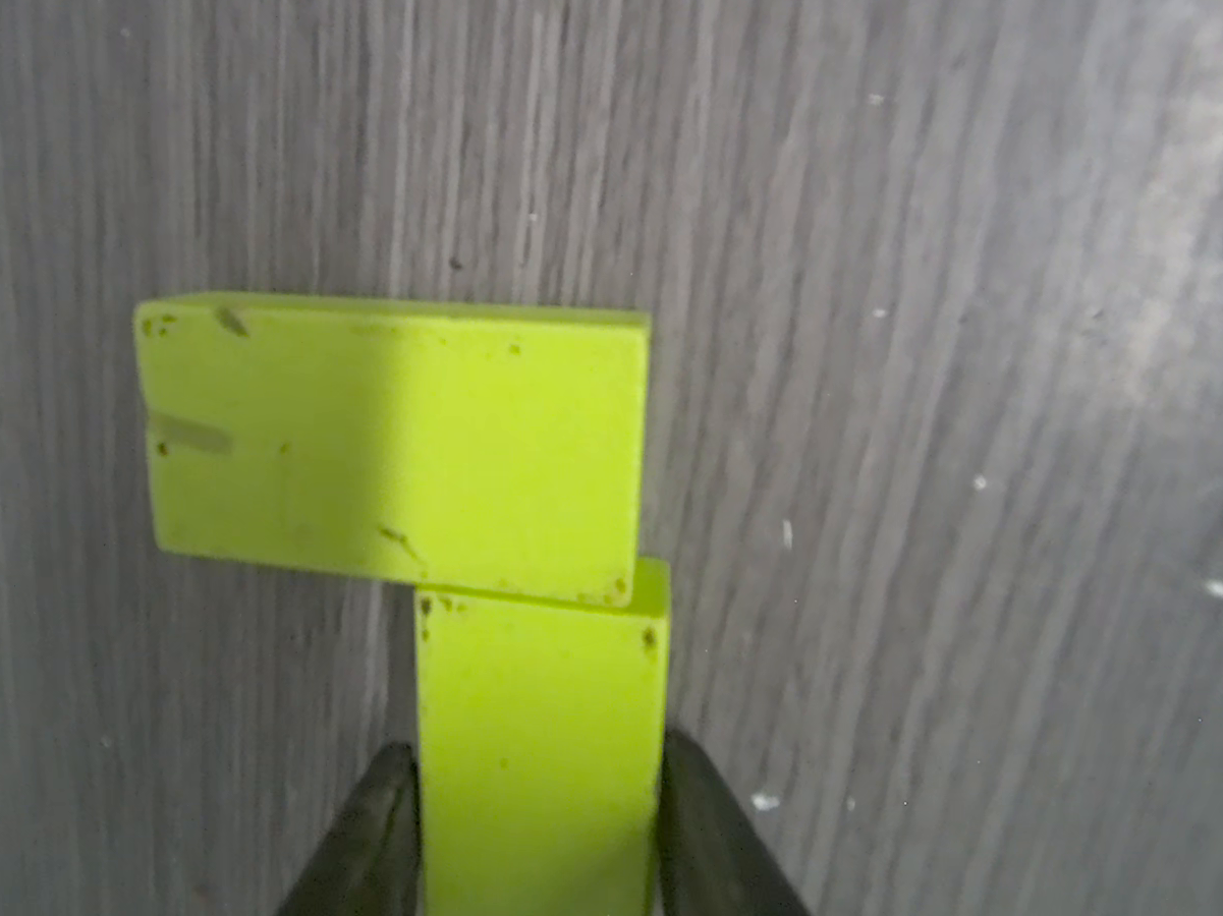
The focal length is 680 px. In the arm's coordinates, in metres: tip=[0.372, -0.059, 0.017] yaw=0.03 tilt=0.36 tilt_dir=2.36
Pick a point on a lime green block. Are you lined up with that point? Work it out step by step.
Lime green block: pixel (537, 680)
Spot straight below the gripper: (529, 784)
Gap right in the picture ~ 0.004 m
Gap up in the picture ~ 0.023 m
Picture right, in the arm's axes = (cos(yaw), sin(yaw)) = (cos(0.03), sin(0.03)) = (1.000, 0.030)
Picture up, in the arm's axes = (-sin(yaw), cos(yaw)) = (-0.030, 1.000)
Move = gap right * picture right + gap up * picture up = 0.004 * (1.000, 0.030) + 0.023 * (-0.030, 1.000) = (0.003, 0.023) m
New position = tip + move = (0.372, -0.059) + (0.003, 0.023) = (0.375, -0.036) m
Distance to move = sqrt(0.003**2 + 0.023**2) = 0.023 m
Lined up (within 0.02 m)? 0.023 >= 0.02, so no
